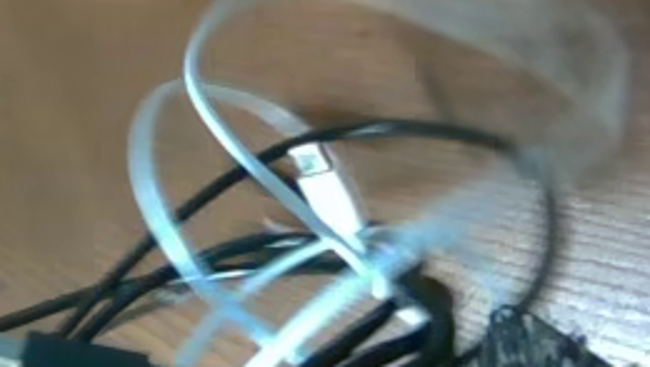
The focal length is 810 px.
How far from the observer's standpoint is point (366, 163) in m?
0.319

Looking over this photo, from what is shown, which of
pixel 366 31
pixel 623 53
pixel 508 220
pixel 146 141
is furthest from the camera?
pixel 146 141

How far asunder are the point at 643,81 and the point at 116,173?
245 millimetres

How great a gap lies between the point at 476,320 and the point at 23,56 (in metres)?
0.291

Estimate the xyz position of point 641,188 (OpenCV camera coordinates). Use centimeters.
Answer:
(9.2, 0.0, 26.5)

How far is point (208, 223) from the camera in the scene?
0.367 m

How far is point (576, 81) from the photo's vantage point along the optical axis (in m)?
0.273

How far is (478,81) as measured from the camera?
0.953ft

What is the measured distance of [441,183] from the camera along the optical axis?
0.990 feet

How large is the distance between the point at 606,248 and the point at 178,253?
0.616 ft

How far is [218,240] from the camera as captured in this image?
0.365 m

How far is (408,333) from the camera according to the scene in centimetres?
30.8

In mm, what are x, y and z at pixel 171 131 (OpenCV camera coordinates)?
(-73, -25, 377)

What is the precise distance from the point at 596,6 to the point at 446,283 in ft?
0.347

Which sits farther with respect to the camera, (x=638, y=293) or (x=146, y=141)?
(x=146, y=141)

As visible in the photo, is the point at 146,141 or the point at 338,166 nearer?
the point at 338,166

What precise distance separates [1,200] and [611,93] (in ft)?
1.133

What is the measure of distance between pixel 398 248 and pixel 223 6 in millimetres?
130

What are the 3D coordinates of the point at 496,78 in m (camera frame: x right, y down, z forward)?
(0.056, -0.036, 0.287)

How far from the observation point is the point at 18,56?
0.447 meters

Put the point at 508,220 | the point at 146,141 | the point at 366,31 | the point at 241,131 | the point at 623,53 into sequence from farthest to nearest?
the point at 146,141, the point at 241,131, the point at 366,31, the point at 508,220, the point at 623,53

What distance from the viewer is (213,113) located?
1.180 feet

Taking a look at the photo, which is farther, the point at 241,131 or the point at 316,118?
the point at 241,131
